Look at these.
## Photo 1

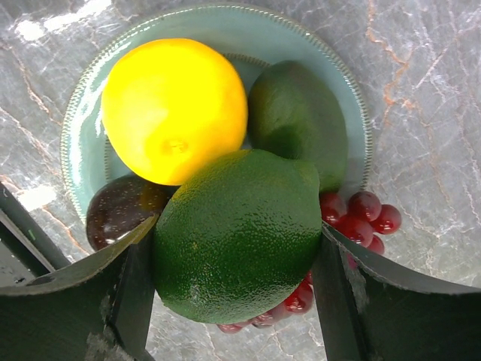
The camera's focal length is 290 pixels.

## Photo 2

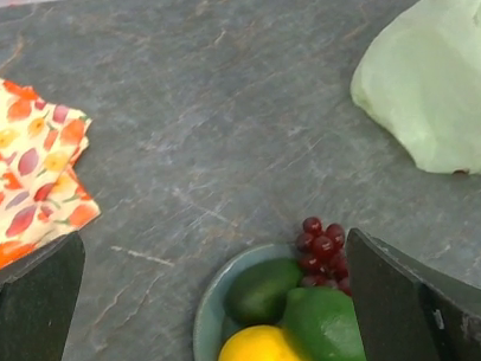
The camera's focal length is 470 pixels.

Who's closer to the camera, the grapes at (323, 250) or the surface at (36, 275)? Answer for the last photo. It's the surface at (36, 275).
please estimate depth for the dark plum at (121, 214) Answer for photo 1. The depth is 17.5 centimetres.
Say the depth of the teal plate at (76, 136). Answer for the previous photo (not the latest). Approximately 19.0 centimetres.
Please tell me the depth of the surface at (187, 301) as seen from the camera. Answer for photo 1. The camera is 11.3 centimetres from the surface at (187, 301).
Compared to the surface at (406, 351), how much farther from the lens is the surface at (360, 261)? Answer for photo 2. It's 3.5 centimetres farther away.
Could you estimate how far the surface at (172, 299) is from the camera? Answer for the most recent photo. I'd say 46.9 centimetres.
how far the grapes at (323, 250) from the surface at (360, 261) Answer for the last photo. Roughly 32.6 centimetres.
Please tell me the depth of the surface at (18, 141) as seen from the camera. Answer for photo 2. Depth: 48.3 centimetres.
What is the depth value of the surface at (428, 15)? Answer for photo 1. Its depth is about 19.4 centimetres.
